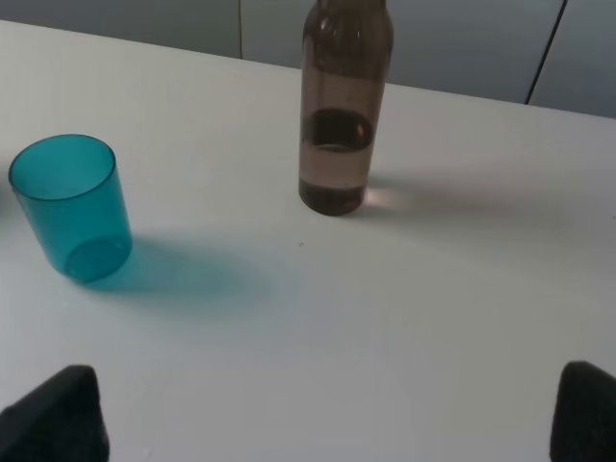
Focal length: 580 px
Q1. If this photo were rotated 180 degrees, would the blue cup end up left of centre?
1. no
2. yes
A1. 1

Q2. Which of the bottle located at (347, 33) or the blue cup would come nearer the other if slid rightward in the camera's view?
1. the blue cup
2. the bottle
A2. 1

